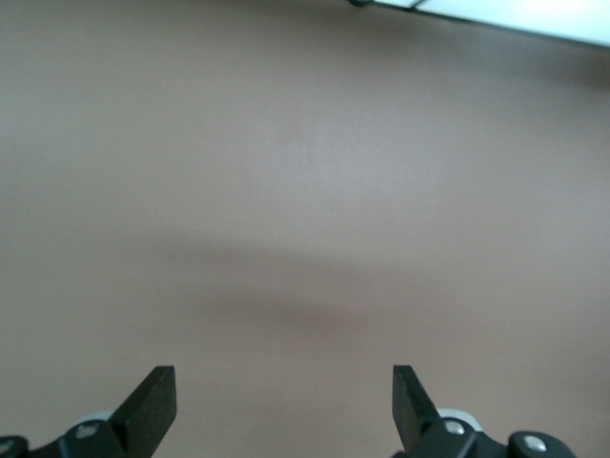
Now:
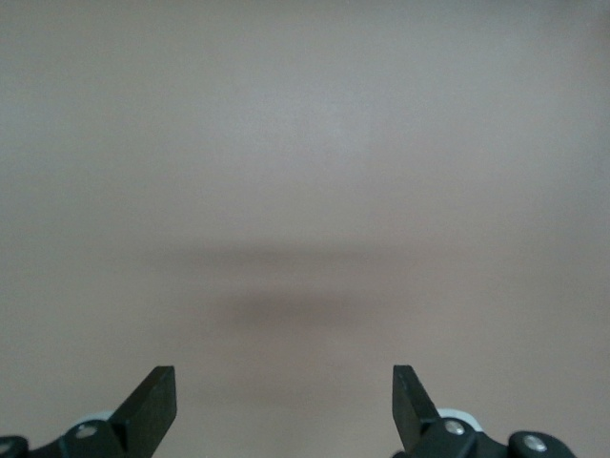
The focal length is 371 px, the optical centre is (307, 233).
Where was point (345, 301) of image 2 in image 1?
[383, 381]
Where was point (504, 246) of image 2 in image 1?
[549, 351]
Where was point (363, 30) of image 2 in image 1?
[442, 125]
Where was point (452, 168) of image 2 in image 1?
[507, 267]
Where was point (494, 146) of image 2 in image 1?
[551, 252]
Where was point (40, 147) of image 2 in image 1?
[115, 188]
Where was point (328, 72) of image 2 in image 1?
[402, 159]
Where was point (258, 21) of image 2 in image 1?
[344, 102]
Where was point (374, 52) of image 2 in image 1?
[449, 146]
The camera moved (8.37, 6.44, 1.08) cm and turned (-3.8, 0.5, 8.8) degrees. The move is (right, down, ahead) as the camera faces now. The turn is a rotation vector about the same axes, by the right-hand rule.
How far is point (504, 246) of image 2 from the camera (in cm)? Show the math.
Same point in image 1: (549, 351)
Lens distortion: small
Without the rotation = (549, 351) rotated by (3.8, -0.5, -8.8) degrees = (554, 287)
Shift in x = 554 - 504 = 50 px
Pixels from centre = 554 - 307 = 247 px
Depth = (focal length · move right - pixels from centre · move ahead) / shift = (371 · 8.37 - 247 · 1.08) / 50 = (3105.27 - 266.76) / 50 = 2838.51 / 50 = 56.8 cm
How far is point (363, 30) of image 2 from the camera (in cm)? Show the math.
Same point in image 1: (442, 125)
Lens distortion: small
Without the rotation = (442, 125) rotated by (3.8, -0.5, -8.8) degrees = (421, 78)
Shift in x = 421 - 363 = 58 px
Pixels from centre = 421 - 307 = 114 px
Depth = (focal length · move right - pixels from centre · move ahead) / shift = (371 · 8.37 - 114 · 1.08) / 58 = (3105.27 - 123.12) / 58 = 2982.15 / 58 = 51.4 cm
